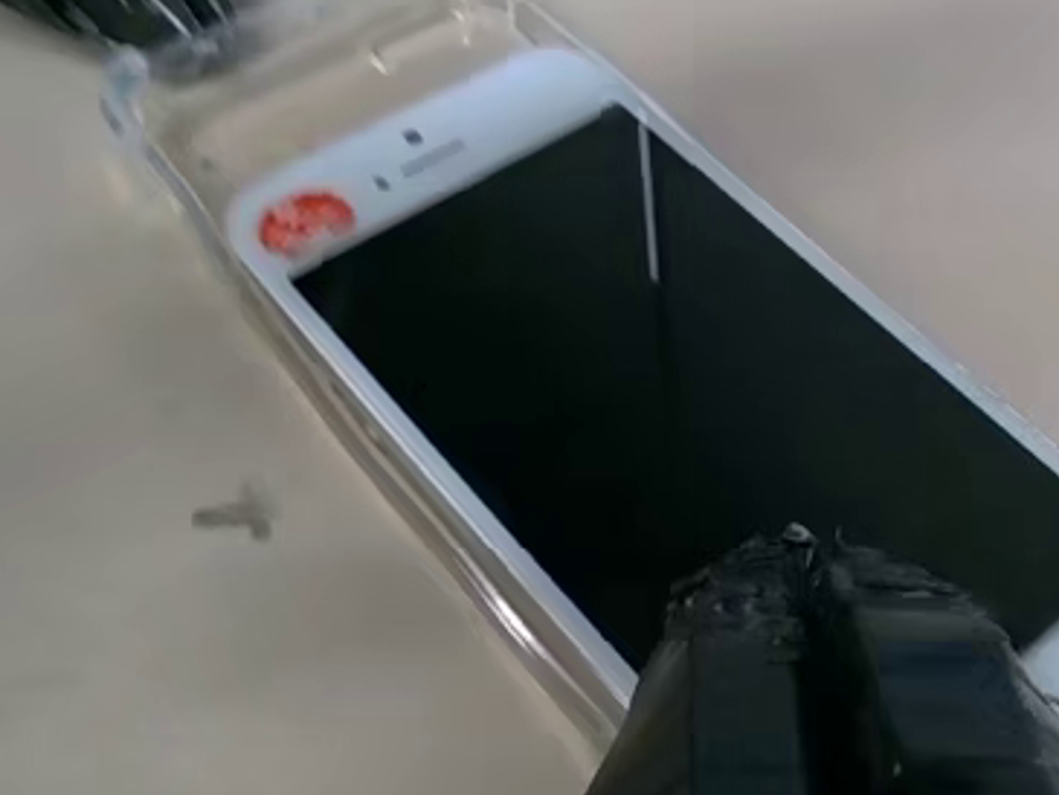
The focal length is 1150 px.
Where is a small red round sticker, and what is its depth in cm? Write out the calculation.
Location: (303, 219)
Endpoints: (263, 240), (347, 200)
Apparent size = sqrt((347 - 263)^2 + (240 - 200)^2) = 93 px
Actual size: about 1.1 cm
Depth = focal length * actual size / apparent size = 1150 * 1.1 / 93 = 13.6 cm
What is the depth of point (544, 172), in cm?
14.4
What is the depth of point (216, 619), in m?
0.12
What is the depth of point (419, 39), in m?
0.16
